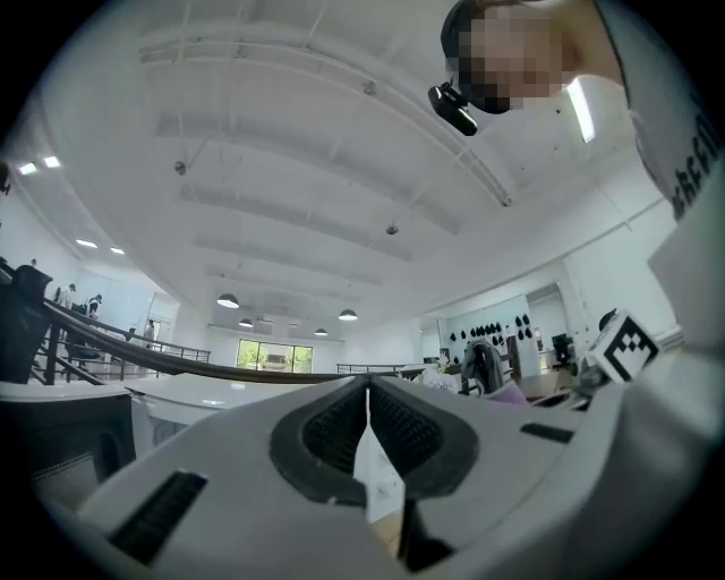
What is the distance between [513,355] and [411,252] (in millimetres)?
3154

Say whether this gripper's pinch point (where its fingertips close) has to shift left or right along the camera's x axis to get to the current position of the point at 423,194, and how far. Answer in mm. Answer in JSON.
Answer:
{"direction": "right", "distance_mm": 1024}

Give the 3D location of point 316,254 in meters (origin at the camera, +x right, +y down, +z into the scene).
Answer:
(-1.181, -0.869, 4.138)

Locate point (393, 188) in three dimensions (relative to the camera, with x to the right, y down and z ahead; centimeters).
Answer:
(50.1, -169.5, 261.5)

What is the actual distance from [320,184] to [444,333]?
17.328ft

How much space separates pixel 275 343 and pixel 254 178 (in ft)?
17.50

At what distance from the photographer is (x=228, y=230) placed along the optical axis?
3.17 meters

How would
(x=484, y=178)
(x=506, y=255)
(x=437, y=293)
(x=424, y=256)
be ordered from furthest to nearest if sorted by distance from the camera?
(x=424, y=256)
(x=437, y=293)
(x=506, y=255)
(x=484, y=178)

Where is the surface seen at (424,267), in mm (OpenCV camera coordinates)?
(1534, -538, 4187)

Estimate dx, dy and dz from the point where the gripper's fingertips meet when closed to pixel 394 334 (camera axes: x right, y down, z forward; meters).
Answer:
(0.899, 1.294, 4.767)

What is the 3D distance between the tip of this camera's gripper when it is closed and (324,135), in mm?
2738

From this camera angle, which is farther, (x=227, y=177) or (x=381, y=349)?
(x=381, y=349)

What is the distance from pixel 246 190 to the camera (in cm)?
248.7

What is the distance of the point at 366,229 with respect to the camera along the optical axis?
356.1cm

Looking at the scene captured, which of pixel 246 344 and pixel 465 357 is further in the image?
pixel 246 344

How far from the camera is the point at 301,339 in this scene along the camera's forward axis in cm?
605.2

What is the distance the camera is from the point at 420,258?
4.31 meters

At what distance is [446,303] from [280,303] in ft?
17.23

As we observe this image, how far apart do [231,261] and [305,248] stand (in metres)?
2.14

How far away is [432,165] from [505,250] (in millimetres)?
1992

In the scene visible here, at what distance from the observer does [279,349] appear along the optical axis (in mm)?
5643

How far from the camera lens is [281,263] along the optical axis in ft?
13.60

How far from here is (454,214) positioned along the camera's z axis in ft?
9.95

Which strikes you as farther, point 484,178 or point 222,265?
point 222,265

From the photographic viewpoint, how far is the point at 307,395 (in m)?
0.08

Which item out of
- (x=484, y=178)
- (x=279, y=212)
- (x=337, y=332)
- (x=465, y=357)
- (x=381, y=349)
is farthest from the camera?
(x=337, y=332)

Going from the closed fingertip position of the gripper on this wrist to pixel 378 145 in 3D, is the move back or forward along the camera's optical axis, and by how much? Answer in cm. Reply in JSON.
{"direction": "forward", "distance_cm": 181.8}
